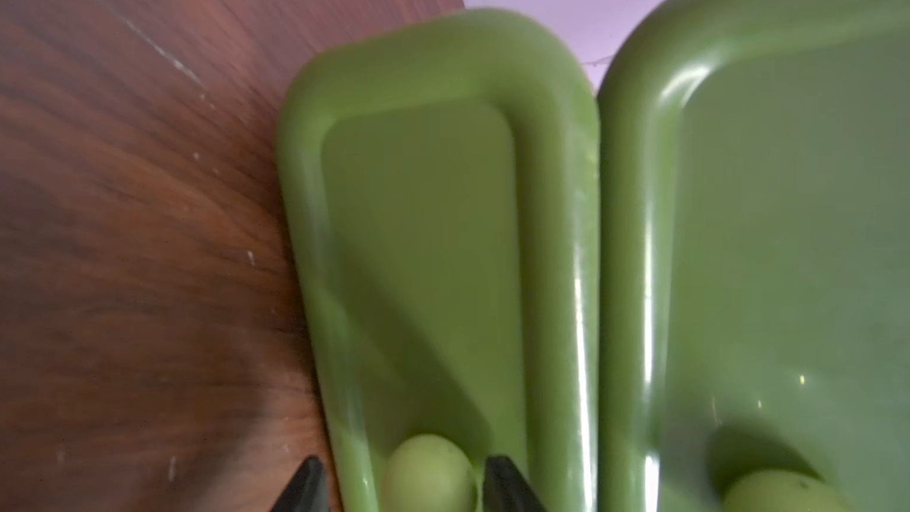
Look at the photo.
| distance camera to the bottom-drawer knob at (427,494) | 9.1cm. |
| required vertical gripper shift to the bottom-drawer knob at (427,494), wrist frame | 0.2cm down. |
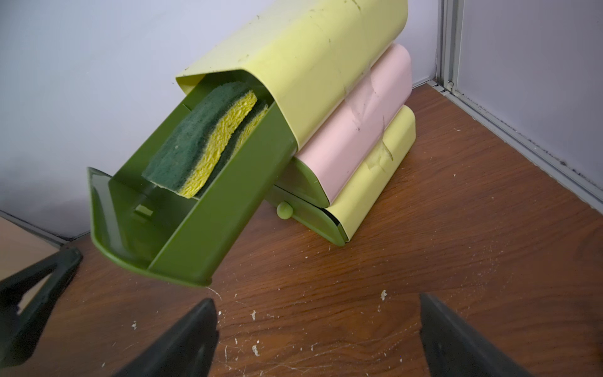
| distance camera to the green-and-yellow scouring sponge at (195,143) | 18.6cm. |
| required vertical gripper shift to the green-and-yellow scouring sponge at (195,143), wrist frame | 3.7cm up. |
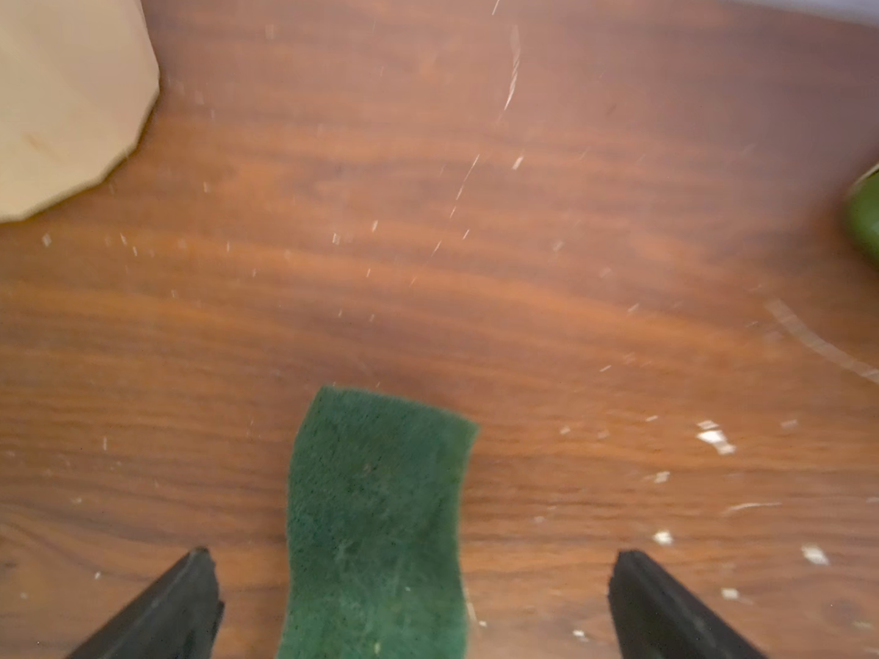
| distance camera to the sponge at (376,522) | 15.1cm. |
